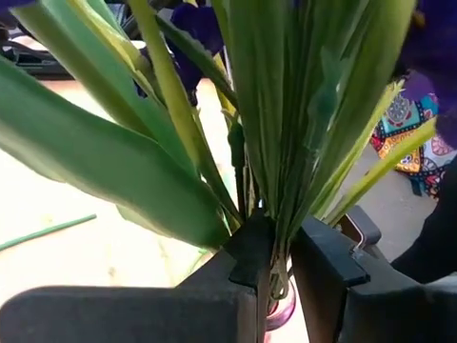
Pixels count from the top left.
The side-to-side move that centers the gripper on the stem at pixel column 65, row 225 is 20 centimetres to the left.
